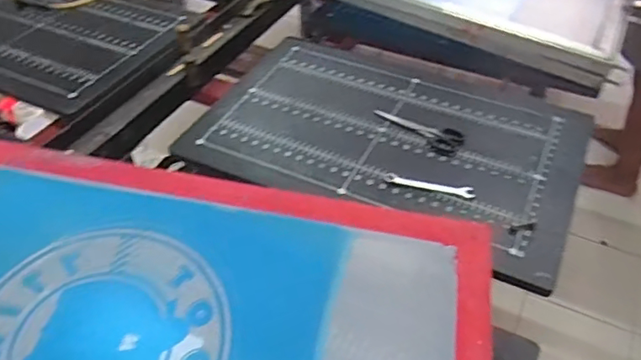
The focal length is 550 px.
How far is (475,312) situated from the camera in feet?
1.967

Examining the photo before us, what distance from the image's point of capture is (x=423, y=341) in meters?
0.629

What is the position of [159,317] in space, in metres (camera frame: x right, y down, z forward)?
(-0.171, 0.146, 0.587)

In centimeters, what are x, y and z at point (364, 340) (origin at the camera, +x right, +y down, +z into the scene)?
(5.1, 18.3, 63.3)

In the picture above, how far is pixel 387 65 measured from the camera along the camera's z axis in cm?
108.7

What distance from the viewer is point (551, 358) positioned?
64.36 inches

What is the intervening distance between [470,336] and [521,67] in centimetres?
66.3

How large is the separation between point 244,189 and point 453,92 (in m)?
0.488

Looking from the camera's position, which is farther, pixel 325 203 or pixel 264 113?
pixel 264 113

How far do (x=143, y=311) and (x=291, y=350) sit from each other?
6.47 inches

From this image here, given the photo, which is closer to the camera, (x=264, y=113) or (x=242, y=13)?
(x=264, y=113)

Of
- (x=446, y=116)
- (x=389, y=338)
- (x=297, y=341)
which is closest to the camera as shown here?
(x=297, y=341)

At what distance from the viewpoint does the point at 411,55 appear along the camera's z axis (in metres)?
1.178

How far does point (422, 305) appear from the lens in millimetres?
636

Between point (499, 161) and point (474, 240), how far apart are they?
25.1 centimetres

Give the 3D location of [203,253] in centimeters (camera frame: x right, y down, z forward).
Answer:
(-13.3, 8.4, 63.1)

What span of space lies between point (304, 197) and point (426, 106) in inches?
14.88

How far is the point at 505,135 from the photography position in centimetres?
91.7

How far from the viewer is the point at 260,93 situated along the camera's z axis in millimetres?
1008

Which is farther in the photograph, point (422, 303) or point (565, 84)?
point (565, 84)

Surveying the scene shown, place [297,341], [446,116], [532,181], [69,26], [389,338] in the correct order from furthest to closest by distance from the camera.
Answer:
[69,26] → [446,116] → [532,181] → [389,338] → [297,341]

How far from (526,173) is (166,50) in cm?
69.5

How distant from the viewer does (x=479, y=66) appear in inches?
43.56
